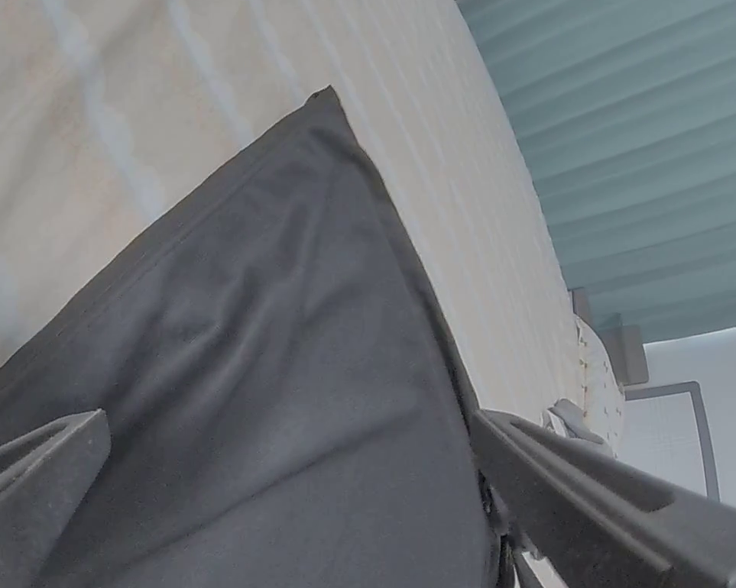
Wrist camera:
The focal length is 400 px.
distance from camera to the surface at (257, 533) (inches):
6.9
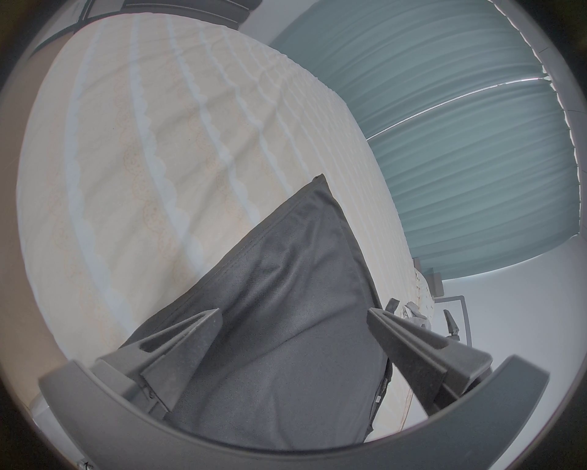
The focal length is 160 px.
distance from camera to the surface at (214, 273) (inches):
5.0
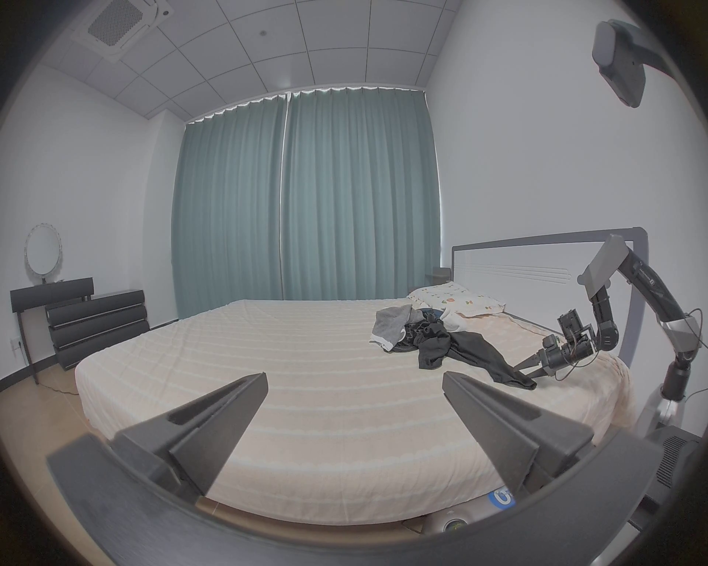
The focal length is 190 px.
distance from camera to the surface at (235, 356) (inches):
24.1
